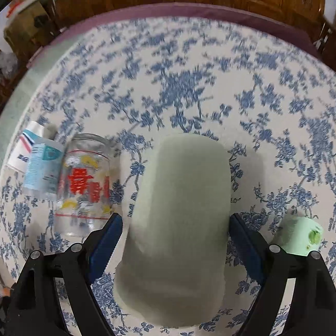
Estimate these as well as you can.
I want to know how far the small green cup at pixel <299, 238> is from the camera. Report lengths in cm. That's 9.7 centimetres.
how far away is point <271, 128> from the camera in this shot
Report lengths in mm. Its depth is about 173 millimetres.
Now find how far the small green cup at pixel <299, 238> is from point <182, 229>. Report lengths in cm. Estimated: 11.3 centimetres.
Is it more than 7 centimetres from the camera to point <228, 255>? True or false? True
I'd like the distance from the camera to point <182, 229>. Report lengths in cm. It's roughly 9.7 centimetres from the lens.
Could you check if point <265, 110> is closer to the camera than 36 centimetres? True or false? True
